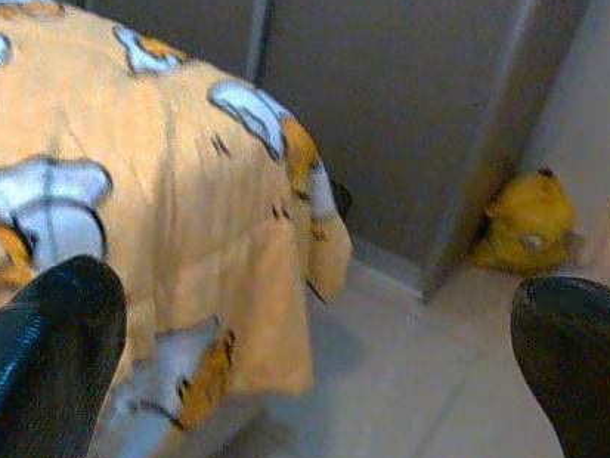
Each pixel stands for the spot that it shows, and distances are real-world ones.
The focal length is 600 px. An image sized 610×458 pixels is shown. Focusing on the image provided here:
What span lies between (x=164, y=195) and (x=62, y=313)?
510 mm

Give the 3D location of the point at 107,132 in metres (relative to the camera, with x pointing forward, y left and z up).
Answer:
(0.572, 0.192, 0.094)

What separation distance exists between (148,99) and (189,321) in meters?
0.243

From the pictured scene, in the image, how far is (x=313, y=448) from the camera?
1029 millimetres

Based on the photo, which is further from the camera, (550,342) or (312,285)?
(312,285)

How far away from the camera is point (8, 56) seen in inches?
25.51

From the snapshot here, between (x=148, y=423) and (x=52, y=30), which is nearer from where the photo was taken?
(x=148, y=423)

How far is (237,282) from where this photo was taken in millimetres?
700

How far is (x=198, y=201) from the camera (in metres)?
0.617

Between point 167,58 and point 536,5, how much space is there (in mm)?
793

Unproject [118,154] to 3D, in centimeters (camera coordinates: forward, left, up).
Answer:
(55.7, 17.6, 7.0)

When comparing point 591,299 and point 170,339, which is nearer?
point 591,299

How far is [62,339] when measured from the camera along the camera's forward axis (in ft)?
0.246

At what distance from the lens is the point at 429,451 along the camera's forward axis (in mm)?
1078

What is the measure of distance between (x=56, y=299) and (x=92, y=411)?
0.021 meters

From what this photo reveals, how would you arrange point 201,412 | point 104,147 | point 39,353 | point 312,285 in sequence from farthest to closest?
point 312,285 > point 201,412 > point 104,147 > point 39,353

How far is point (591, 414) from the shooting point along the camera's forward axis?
85 mm

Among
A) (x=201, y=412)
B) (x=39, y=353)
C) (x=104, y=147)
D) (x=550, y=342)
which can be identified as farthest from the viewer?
(x=201, y=412)

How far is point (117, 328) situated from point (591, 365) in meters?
0.073

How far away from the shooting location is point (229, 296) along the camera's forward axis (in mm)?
694

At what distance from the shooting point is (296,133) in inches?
31.25

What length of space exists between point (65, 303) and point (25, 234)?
16.94 inches

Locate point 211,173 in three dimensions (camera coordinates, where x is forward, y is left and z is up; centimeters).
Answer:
(63.2, 10.0, 5.9)
